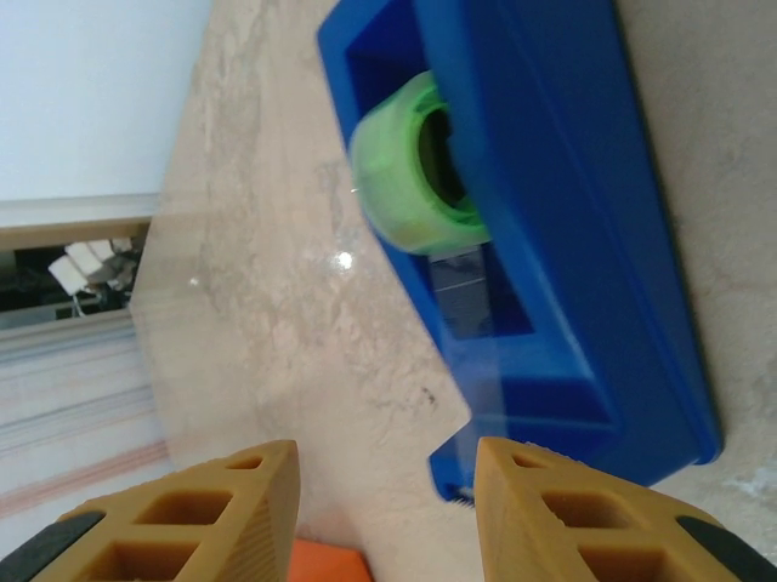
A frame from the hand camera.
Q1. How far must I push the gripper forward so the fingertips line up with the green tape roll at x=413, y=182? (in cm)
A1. Approx. 3.6 cm.

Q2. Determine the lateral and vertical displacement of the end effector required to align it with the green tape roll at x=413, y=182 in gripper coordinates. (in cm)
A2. Right 0.5 cm and up 4.6 cm.

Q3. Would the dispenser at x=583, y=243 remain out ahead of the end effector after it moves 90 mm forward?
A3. No

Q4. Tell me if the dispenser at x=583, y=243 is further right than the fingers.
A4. Yes

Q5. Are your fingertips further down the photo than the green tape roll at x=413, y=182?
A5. Yes.

